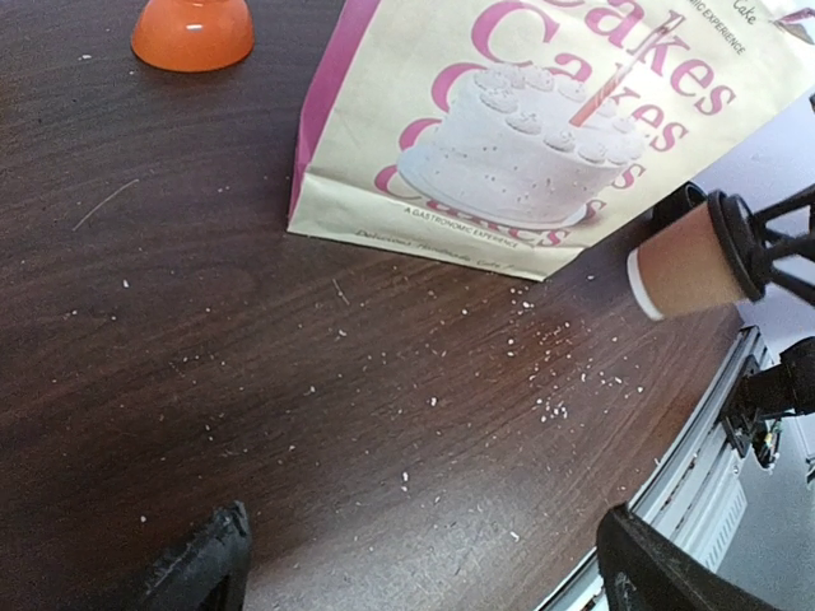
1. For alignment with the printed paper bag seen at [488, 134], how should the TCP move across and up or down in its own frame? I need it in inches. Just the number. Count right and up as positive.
1.1, 3.4
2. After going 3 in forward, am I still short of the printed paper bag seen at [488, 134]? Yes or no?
Yes.
